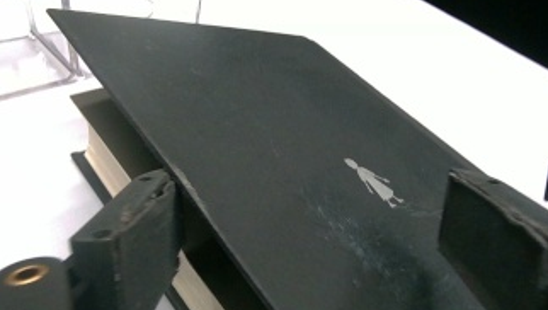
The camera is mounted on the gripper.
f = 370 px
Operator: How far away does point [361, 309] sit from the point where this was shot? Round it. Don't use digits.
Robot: eight centimetres
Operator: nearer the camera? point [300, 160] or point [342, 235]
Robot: point [342, 235]
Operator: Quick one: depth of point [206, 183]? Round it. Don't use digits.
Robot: nine centimetres
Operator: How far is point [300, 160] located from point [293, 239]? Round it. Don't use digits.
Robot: three centimetres
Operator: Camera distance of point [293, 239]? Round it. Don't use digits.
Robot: nine centimetres
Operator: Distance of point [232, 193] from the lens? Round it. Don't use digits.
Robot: nine centimetres
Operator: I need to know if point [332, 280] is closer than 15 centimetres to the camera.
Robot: yes
